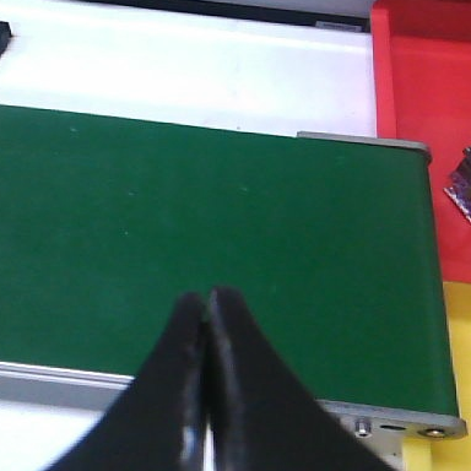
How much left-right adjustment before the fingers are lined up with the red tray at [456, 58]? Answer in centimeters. For the red tray at [456, 58]: 20.0 cm to the right.
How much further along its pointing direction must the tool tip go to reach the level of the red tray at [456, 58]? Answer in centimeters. 38.1 cm more.
